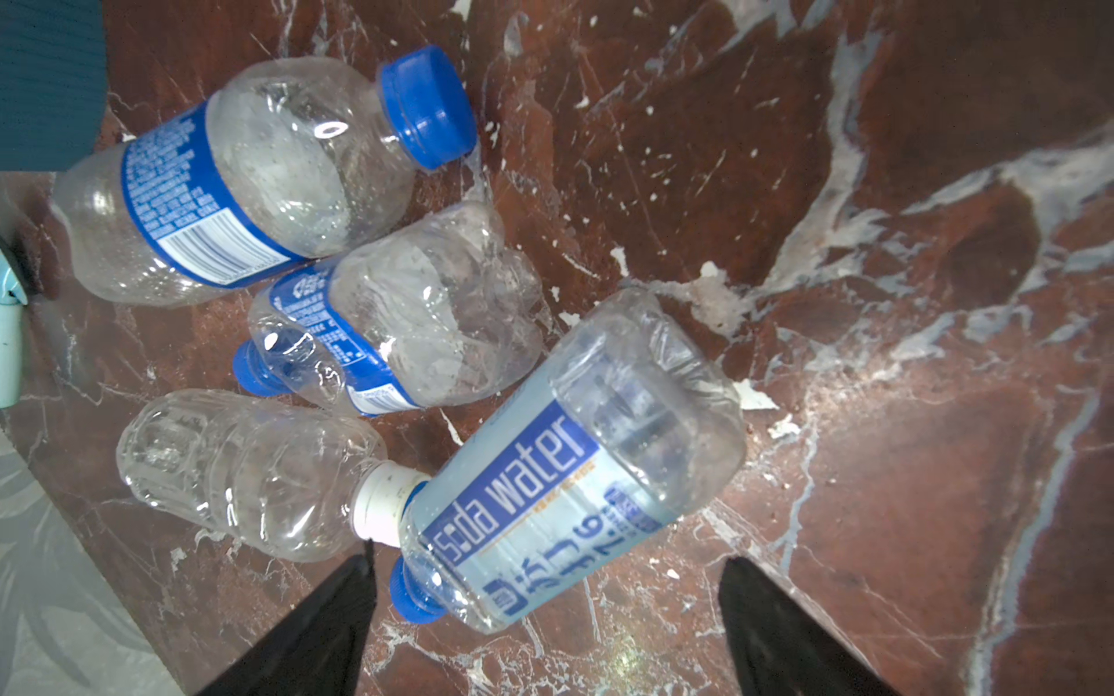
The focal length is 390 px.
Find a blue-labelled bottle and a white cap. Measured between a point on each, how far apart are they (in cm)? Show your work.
Blue-labelled bottle: at (612, 443), depth ≈ 9.4 cm
White cap: at (389, 484), depth ≈ 16.7 cm
Gap across the image ≈ 8.8 cm
Depth gap = 16.7 - 9.4 = 7.3 cm
Straight-line distance = √(gap across the image² + depth gap²) = √(8.8² + 7.3²) = 11.4 cm
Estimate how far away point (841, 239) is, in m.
0.113
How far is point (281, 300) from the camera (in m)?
0.139
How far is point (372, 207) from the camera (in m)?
0.133
